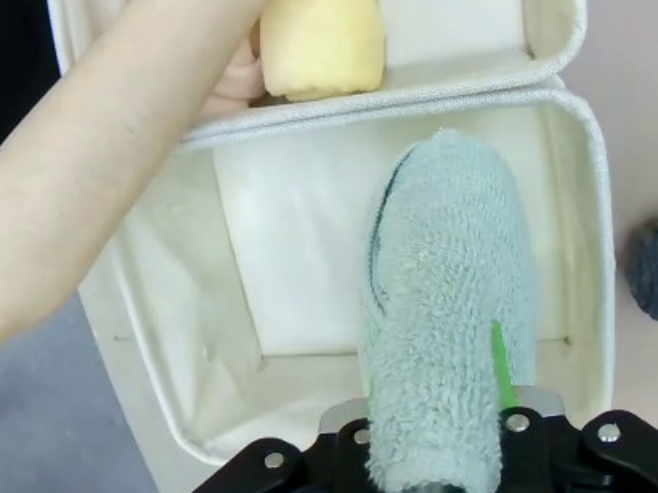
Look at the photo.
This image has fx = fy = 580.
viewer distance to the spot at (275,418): 41 cm
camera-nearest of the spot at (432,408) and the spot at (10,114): the spot at (432,408)
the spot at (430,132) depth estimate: 40 cm
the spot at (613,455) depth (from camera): 9 cm
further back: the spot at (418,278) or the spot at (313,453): the spot at (418,278)
